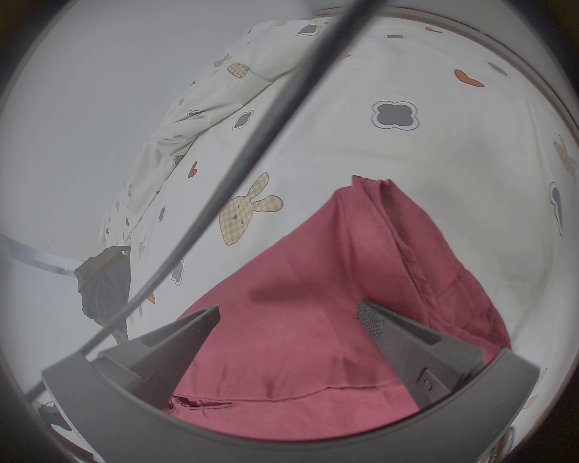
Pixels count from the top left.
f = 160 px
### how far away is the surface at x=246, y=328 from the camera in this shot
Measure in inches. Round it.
Estimated at 5 inches.

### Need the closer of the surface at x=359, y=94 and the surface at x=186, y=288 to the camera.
That's the surface at x=359, y=94.

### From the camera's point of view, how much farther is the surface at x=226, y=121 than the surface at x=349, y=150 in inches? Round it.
The surface at x=226, y=121 is farther by 5 inches.

